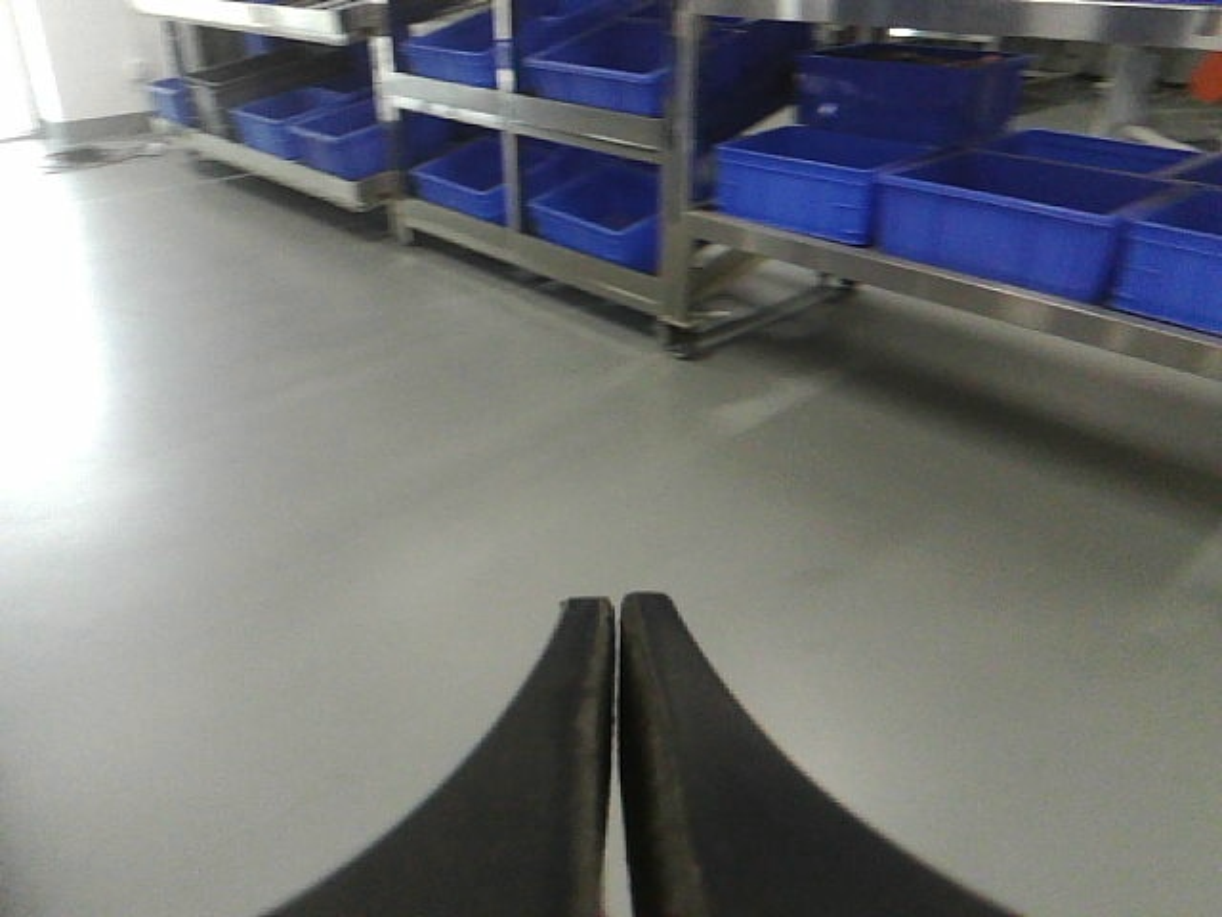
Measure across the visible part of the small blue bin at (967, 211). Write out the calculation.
Physical size ≈ 47.0 cm
Endpoints: (879, 195), (1120, 240)
Apparent size = sqrt((1120 - 879)^2 + (240 - 195)^2) = 245 px
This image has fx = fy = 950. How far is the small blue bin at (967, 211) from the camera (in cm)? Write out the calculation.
Distance from the camera = focal length * physical size / apparent size = 950 * 47.0 / 245 = 182.2 cm
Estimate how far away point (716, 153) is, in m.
2.252
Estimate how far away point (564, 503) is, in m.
1.863
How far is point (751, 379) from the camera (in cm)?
235.8
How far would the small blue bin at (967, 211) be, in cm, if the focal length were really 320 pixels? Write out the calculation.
Distance from the camera = focal length * physical size / apparent size = 320 * 47.0 / 245 = 61.4 cm
